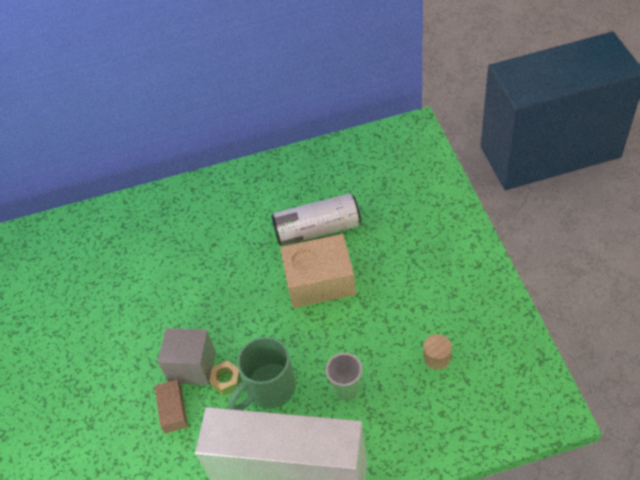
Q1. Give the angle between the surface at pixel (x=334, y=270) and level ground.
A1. 0°

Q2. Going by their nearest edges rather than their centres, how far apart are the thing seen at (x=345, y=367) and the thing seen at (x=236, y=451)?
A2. 3.0 inches

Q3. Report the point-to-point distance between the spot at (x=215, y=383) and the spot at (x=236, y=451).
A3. 7.7 inches

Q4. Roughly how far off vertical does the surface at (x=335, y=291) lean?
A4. 0°

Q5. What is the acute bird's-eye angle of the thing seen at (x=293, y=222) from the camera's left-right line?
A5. 14°

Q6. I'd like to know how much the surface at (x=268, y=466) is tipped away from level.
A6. 90°

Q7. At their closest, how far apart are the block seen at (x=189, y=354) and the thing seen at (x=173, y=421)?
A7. 0.2 inches

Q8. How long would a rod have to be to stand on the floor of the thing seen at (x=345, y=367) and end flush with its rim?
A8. 2.5 inches

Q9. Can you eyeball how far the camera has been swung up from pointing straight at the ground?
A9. 36°

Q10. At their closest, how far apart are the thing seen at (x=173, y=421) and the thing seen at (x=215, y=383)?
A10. 1.7 inches

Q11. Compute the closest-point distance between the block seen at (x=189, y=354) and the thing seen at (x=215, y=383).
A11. 0.2 inches

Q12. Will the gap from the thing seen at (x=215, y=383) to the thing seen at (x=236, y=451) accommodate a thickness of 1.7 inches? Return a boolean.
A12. true

